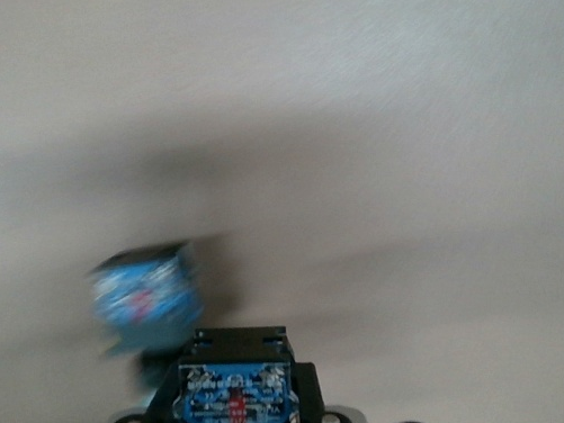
- Tell me how far into the scene point (115, 119) sits, measured from the camera. (in centimeters) Digits only.
= 19.3
- How far away does point (322, 92) sit from the point where this was shot, in centimeters? Digits only.
= 18.7
- Can you tell me whether point (260, 8) or point (294, 297) is closer to the camera?
= point (260, 8)
- Estimate the camera's range to point (153, 332). (in centimeters) Digits only.
= 18.5
- For this image, determine the depth of point (538, 279). (in centimeters) Digits only.
= 20.2
